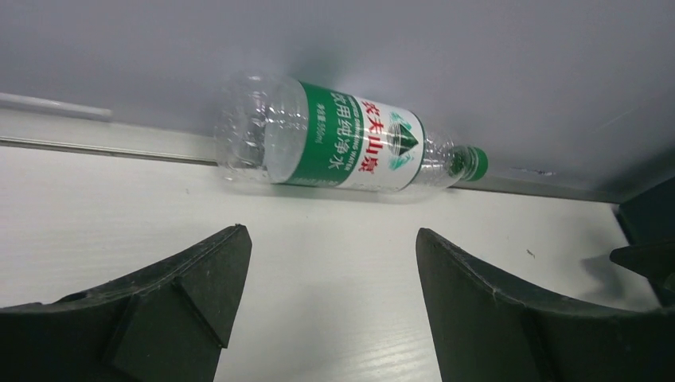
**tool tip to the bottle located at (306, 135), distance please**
2.6 inches

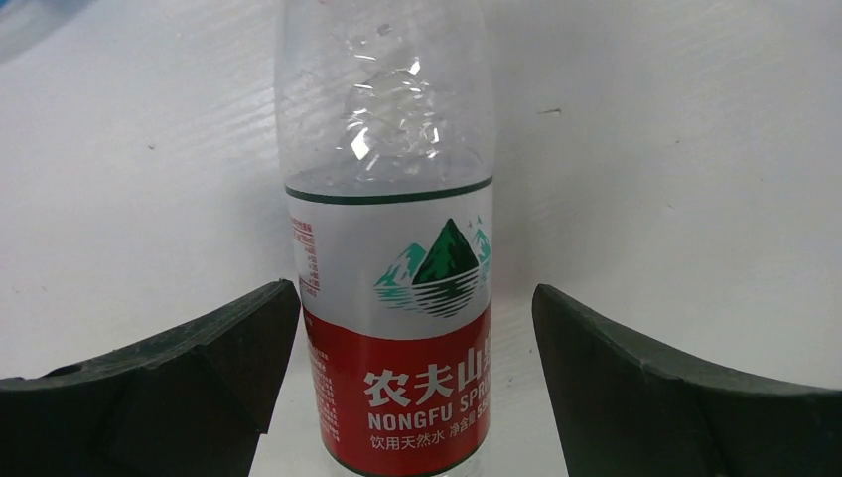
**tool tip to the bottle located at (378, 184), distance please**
2.0 inches

